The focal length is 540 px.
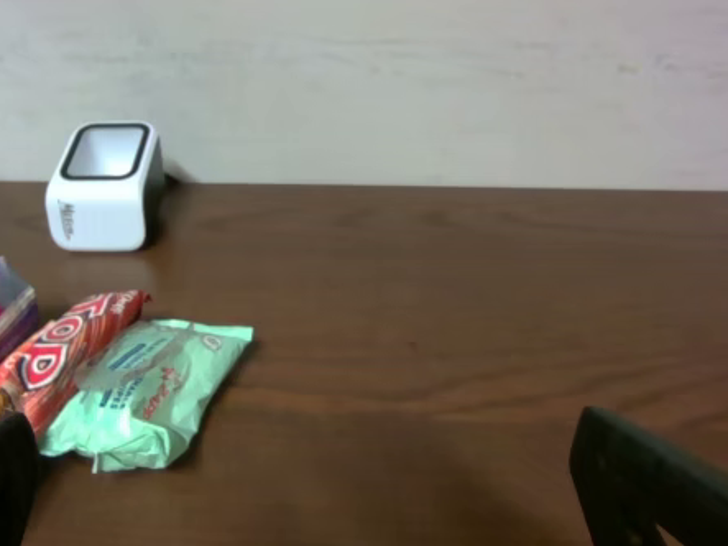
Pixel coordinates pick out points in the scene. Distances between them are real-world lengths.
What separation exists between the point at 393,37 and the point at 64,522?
1.575ft

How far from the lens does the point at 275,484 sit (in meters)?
0.277

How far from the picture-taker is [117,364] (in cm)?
29.1

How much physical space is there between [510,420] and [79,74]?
0.521 metres

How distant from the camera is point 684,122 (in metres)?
0.583

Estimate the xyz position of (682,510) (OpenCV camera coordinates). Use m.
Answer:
(0.043, 0.032, 0.078)

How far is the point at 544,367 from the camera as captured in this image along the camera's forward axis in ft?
1.204

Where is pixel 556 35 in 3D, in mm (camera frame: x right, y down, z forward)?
(181, -227, 531)

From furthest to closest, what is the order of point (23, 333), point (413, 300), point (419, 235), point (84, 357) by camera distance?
point (419, 235) → point (413, 300) → point (23, 333) → point (84, 357)

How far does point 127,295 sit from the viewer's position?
0.333 m

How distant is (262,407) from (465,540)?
0.436 ft

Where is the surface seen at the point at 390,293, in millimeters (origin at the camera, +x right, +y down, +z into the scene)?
(19, 16, 431)

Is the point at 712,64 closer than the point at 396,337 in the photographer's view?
No

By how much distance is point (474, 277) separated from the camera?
455mm

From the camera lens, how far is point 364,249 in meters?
0.487

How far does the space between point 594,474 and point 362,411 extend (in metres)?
0.235

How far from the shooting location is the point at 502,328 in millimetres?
401

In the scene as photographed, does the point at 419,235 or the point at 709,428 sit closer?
the point at 709,428

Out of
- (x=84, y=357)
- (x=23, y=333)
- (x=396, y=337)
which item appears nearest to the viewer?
(x=84, y=357)

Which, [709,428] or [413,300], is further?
[413,300]

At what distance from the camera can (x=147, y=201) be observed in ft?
1.477

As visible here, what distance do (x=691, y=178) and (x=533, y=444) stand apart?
44.3 centimetres

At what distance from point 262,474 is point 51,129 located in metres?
0.481
